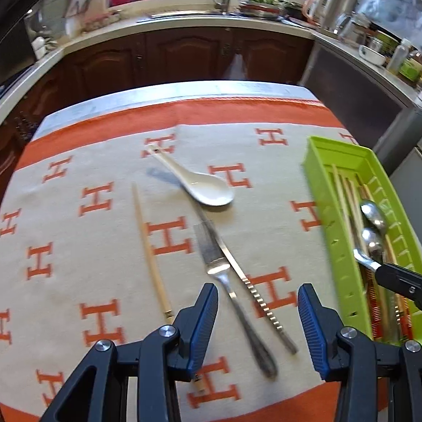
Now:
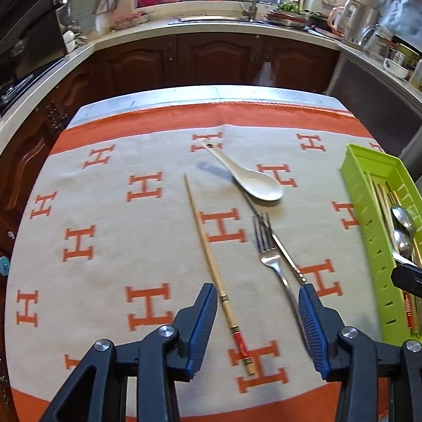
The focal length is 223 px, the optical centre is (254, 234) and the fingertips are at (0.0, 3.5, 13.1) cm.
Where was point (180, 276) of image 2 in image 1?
[128, 291]
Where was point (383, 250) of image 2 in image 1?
[346, 255]
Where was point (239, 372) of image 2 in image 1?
[189, 388]
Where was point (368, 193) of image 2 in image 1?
[330, 190]
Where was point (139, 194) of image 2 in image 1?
[91, 207]
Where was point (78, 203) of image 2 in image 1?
[38, 220]
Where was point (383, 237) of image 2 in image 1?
[345, 239]
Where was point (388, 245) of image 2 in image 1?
[350, 248]
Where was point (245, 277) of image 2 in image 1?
[191, 290]
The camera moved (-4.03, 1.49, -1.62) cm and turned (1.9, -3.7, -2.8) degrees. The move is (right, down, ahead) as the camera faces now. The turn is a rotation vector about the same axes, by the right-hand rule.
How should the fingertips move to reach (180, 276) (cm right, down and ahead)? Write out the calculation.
In image 1: (128, 291)
Lens distortion: too large to triangulate
Depth by eye ~ 20.6 cm
Right of the camera ~ -7.2 cm
Down from the camera ~ 4.1 cm
From the fingertips = (right, down, depth) - fingertips = (-7.2, 4.1, 20.6) - (0.0, 3.5, 13.1) = (-7.2, 0.6, 7.5) cm
Between the fingers? no
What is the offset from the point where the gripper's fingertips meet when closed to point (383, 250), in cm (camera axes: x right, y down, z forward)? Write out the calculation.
In image 1: (346, 255)
Lens distortion: too large to triangulate
Depth by eye ~ 21.9 cm
Right of the camera ~ 14.4 cm
Down from the camera ~ 1.9 cm
From the fingertips = (right, down, depth) - fingertips = (14.4, 1.9, 21.9) - (0.0, 3.5, 13.1) = (14.4, -1.6, 8.8) cm
Between the fingers? no
